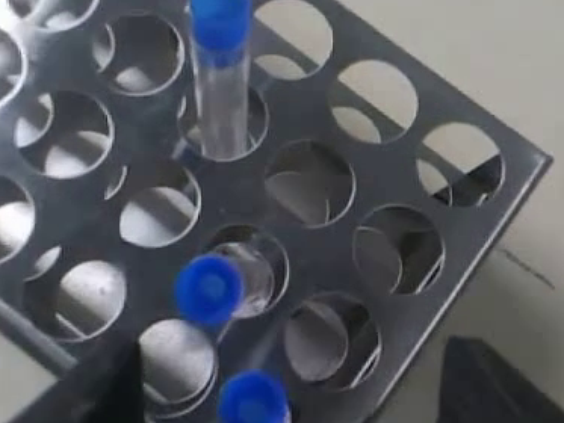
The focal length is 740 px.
Q: the point at (18, 295) further from lens than the point at (233, 411)
A: yes
Q: the point at (498, 67) further from lens than the point at (339, 389)
A: yes
Q: How far back from the lens is the point at (359, 287)? Give it in cm.
A: The depth is 16.9 centimeters.
